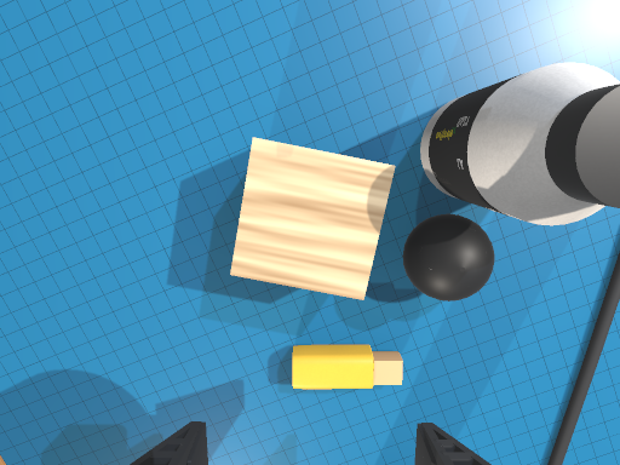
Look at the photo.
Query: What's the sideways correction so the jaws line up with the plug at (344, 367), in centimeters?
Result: 1.6 cm right.
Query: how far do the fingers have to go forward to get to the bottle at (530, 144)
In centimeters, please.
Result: About 0.5 cm.
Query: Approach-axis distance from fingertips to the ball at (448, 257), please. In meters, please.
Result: About 0.053 m.
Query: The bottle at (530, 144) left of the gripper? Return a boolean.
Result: False
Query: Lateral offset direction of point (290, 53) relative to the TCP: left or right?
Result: Left.
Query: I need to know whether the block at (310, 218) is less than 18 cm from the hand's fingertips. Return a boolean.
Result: True
